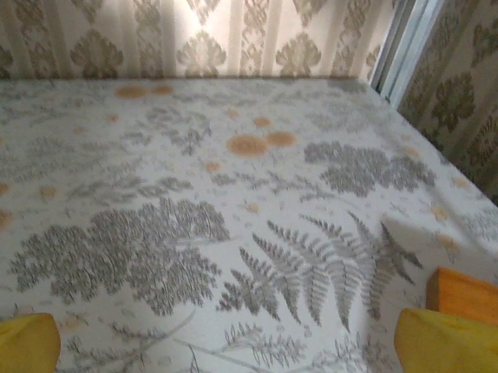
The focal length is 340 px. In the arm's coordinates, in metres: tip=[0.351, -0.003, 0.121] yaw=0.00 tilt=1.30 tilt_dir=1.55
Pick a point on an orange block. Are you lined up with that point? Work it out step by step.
Orange block: at (466, 296)
Going straight down, the gripper lands: below the image
Error right in the image ≈ 0.157 m
Error up in the image ≈ 0.071 m
Image right, in the arm's axes = (cos(yaw), sin(yaw)) = (cos(0.00), sin(0.00)) = (1.000, 0.000)
Image up, in the arm's axes = (-sin(yaw), cos(yaw)) = (0.000, 1.000)
Move = error right × image right + error up × image up = 0.157 × (1.000, 0.000) + 0.071 × (0.000, 1.000) = (0.157, 0.071) m
Target = tip + move = (0.351, -0.003) + (0.157, 0.071) = (0.508, 0.068) m
Length of the move = √(0.157² + 0.071²) = 0.172 m
Lined up (within 0.02 m)? 0.172 ≥ 0.02, so no
